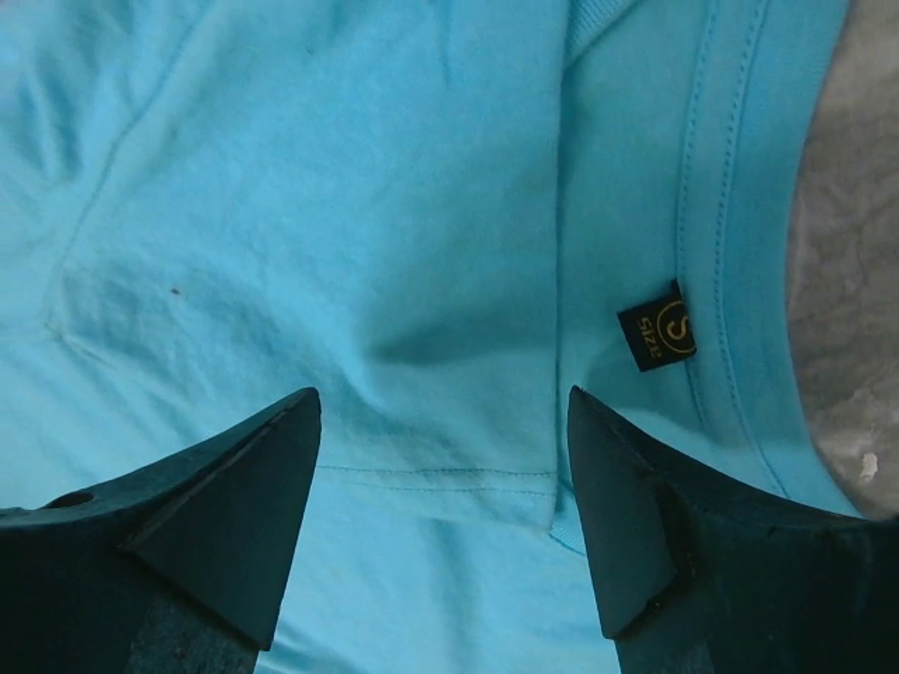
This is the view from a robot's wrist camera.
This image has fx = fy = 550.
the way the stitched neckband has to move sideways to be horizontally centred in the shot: left.
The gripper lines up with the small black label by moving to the right.
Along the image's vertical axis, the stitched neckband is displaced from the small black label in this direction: up.
